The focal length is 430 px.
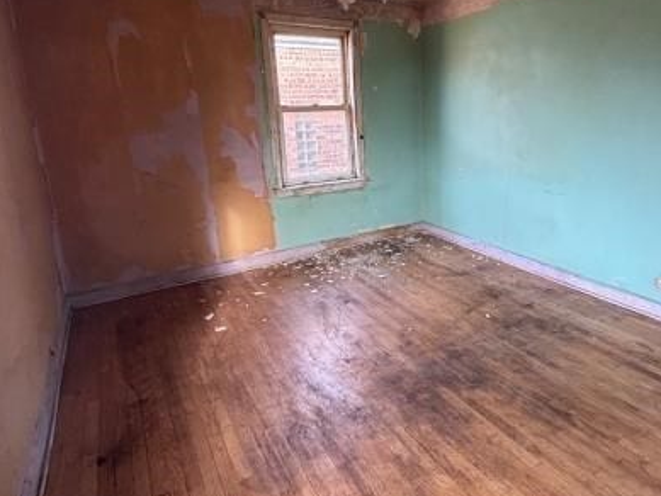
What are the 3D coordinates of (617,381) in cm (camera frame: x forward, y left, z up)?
(213, -149, -68)

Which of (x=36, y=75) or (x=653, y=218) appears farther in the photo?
(x=36, y=75)

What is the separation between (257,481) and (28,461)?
873 mm

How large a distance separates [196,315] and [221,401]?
1094mm

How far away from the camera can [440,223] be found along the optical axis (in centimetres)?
464

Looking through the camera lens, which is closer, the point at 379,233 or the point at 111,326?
the point at 111,326

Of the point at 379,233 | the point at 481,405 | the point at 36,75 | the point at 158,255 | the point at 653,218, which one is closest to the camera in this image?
the point at 481,405

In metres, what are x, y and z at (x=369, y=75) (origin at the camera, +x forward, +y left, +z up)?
(4.13, -0.41, 1.75)

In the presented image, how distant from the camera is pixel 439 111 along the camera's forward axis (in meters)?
4.26

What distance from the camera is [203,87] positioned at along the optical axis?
354cm

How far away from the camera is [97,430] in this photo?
2271mm

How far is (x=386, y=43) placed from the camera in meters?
4.11

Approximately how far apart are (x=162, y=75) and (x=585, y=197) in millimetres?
3360

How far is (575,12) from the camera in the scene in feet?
8.71

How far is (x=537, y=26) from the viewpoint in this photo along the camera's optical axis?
2.95 meters

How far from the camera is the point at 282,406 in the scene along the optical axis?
2274mm

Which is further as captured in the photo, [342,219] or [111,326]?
[342,219]

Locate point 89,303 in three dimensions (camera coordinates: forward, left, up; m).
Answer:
(3.62, 1.77, -0.38)

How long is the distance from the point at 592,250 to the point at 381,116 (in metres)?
2.39

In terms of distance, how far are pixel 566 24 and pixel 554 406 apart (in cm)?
255

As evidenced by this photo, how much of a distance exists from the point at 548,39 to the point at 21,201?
351 centimetres

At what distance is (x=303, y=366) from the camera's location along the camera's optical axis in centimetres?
259

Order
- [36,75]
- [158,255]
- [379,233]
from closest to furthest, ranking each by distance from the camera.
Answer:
[36,75], [158,255], [379,233]
